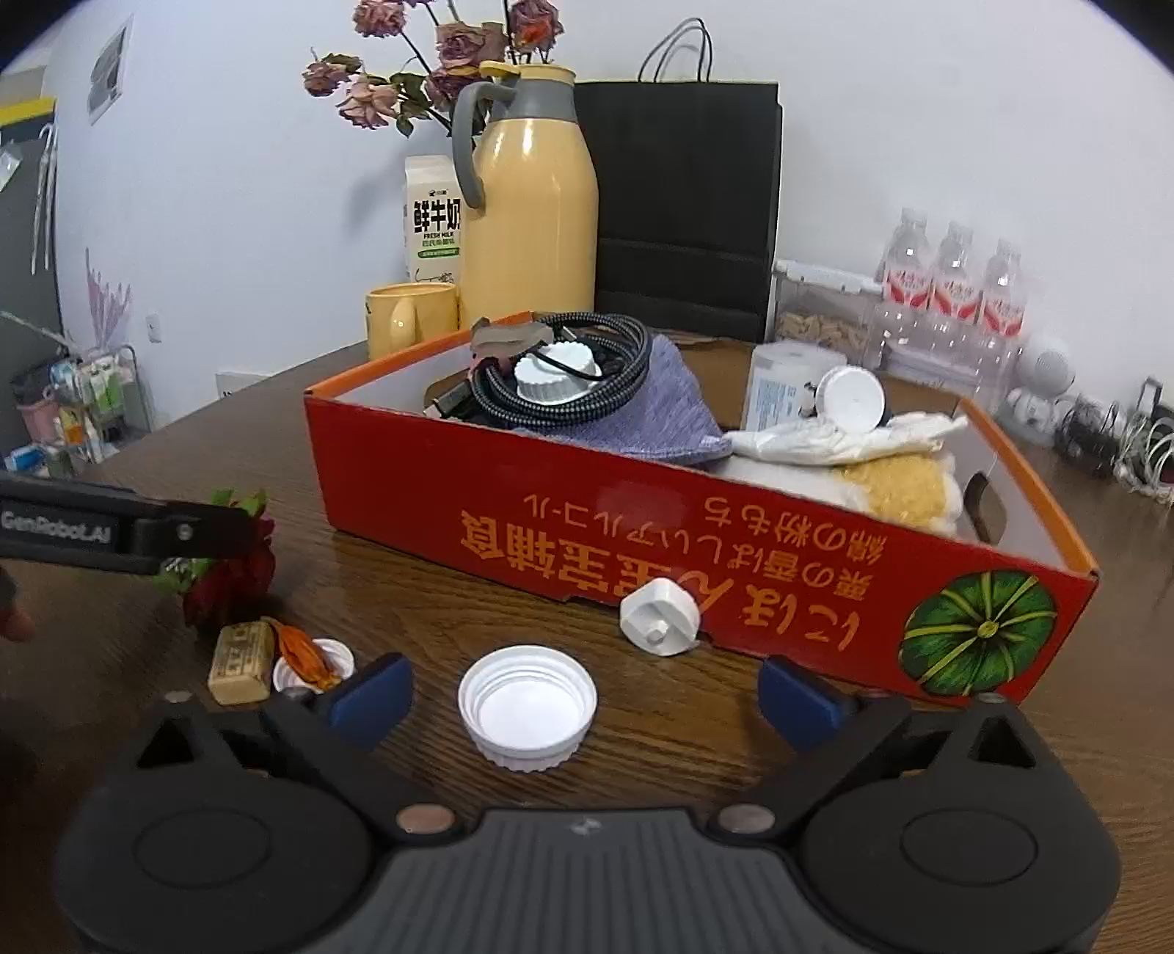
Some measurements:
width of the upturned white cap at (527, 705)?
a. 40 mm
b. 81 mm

a

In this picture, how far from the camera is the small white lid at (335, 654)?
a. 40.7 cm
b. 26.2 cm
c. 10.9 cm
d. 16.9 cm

d

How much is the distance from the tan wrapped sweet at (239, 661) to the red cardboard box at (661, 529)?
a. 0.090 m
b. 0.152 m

b

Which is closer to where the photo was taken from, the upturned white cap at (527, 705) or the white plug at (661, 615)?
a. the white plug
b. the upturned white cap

b

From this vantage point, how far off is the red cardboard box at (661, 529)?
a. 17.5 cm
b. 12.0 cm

a

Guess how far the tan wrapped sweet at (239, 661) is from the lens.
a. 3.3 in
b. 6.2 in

b

